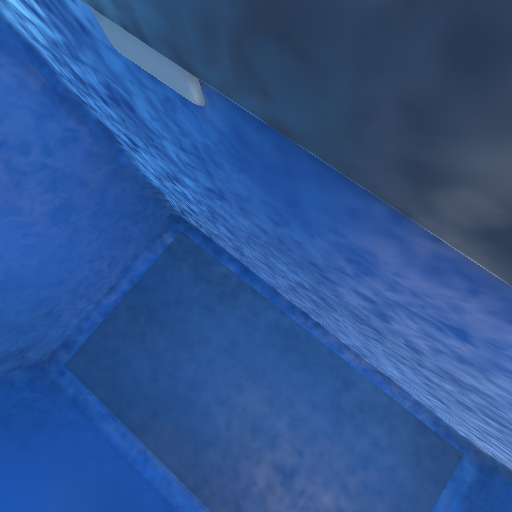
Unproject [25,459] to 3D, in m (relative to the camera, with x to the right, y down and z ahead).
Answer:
(-0.620, 0.548, 0.684)

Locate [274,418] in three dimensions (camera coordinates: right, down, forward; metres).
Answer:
(0.068, 0.602, 0.941)

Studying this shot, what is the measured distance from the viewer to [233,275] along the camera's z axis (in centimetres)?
105.4

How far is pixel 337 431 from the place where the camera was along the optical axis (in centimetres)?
92.6

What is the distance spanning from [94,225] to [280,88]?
795 millimetres

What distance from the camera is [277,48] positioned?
9.6 cm

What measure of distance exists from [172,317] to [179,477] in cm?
56.2

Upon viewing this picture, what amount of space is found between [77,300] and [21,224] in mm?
419

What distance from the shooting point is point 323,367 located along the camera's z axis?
3.188 ft

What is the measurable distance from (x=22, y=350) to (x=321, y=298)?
0.970 meters

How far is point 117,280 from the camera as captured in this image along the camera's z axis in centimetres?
102.5

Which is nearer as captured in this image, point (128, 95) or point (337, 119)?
point (337, 119)

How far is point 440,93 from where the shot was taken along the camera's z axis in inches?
2.87

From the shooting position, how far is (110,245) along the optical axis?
2.814 ft

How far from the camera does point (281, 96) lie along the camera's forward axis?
0.115 meters

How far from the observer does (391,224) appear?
15.7 cm

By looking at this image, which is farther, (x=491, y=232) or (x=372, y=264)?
(x=372, y=264)

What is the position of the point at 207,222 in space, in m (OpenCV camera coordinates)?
(-0.137, -0.095, 0.718)

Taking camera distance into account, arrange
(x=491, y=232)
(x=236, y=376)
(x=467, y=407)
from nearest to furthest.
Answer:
(x=491, y=232)
(x=467, y=407)
(x=236, y=376)

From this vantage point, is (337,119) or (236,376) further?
(236,376)

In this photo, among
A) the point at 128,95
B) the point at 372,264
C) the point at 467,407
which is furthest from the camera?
the point at 467,407

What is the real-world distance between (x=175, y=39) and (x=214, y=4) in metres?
0.044

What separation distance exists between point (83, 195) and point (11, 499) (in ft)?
2.421
